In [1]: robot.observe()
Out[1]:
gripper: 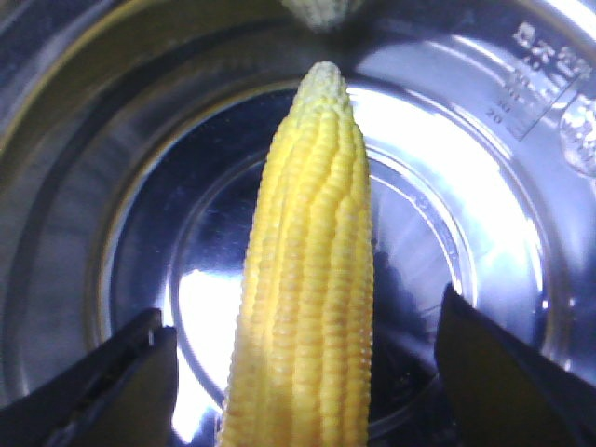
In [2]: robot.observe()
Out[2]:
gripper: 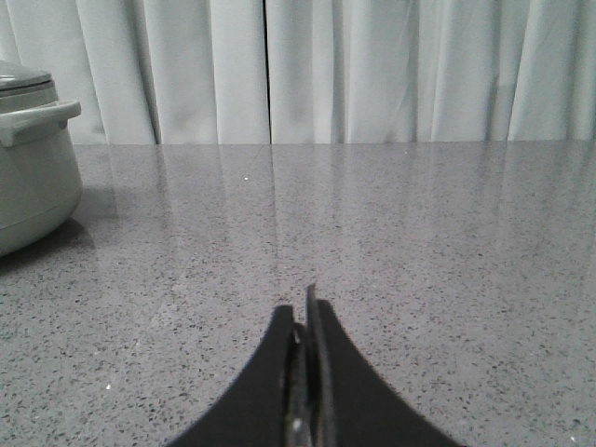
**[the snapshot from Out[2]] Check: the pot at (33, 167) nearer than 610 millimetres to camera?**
yes

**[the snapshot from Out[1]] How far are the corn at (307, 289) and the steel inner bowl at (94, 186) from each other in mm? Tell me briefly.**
About 95 millimetres apart.

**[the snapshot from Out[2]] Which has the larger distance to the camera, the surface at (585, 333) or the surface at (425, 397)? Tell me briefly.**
Farther: the surface at (585, 333)

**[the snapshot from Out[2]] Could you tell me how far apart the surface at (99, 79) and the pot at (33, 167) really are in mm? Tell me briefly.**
Estimated: 429 millimetres.

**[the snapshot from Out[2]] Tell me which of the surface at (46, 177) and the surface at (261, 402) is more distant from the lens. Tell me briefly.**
Probably the surface at (46, 177).

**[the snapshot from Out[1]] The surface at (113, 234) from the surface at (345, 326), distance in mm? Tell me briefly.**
About 109 millimetres.

